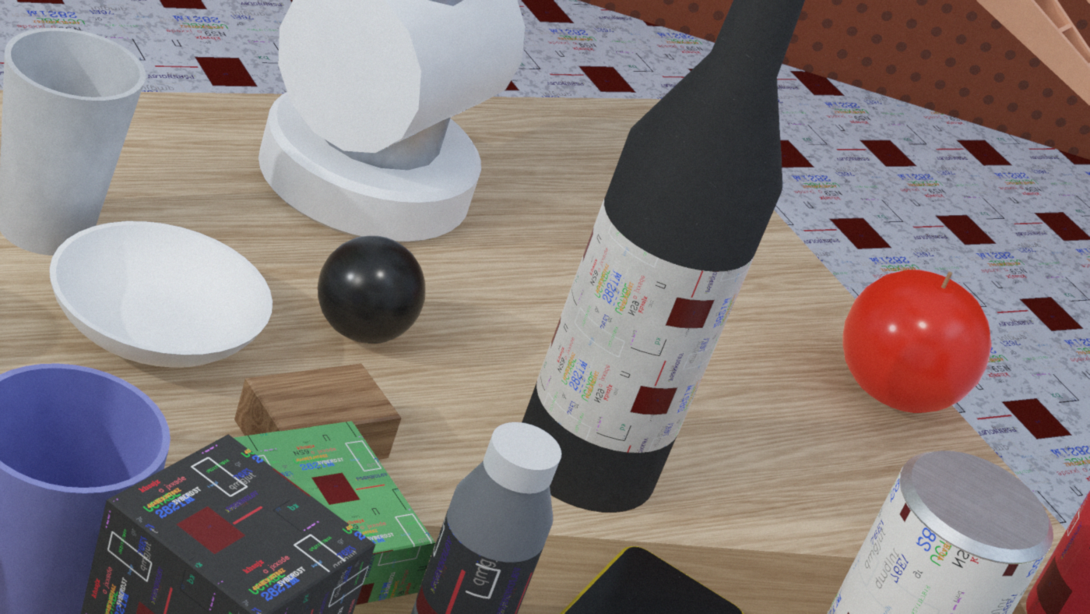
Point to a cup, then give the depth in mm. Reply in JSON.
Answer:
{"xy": [61, 132], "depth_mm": 952}

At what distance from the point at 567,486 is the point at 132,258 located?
10.08 inches

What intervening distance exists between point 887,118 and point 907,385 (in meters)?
2.10

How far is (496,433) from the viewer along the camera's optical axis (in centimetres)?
80.2

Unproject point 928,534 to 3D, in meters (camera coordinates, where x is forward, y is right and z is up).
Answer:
(0.850, 0.169, -0.100)

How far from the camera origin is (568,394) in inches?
36.88

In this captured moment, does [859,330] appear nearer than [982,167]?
Yes

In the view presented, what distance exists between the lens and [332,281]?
3.253 ft

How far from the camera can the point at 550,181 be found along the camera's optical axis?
122.2 centimetres

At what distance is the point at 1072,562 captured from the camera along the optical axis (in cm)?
95.7

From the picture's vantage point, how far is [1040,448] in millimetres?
2443

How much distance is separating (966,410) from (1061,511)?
0.19 meters

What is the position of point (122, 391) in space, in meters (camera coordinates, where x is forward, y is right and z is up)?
(0.801, -0.175, -0.035)

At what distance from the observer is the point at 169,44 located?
8.613 feet

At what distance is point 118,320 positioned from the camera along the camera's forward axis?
969mm

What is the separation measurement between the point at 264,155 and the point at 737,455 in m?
0.33

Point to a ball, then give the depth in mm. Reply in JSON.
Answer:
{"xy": [371, 289], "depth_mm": 985}

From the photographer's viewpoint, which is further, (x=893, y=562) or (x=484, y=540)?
(x=893, y=562)

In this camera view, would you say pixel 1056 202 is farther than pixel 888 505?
Yes
